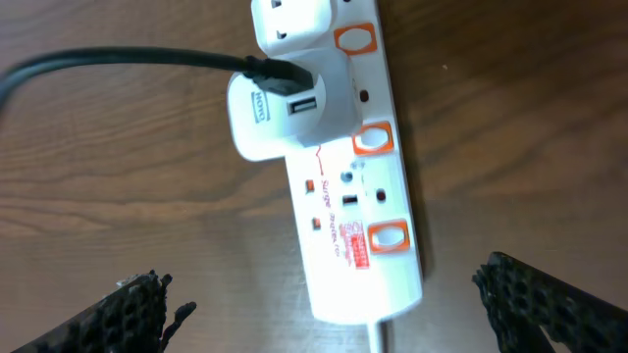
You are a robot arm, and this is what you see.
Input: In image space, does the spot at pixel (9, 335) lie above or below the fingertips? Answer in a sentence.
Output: The spot at pixel (9, 335) appears below the fingertips in the image.
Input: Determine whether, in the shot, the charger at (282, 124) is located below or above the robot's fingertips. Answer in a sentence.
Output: In the shot, the charger at (282, 124) is above the robot's fingertips.
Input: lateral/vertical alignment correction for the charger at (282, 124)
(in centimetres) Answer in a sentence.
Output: The offset is 1.4 cm left and 3.0 cm up.
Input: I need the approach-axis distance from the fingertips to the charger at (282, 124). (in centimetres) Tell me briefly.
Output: The charger at (282, 124): 7.7 cm.
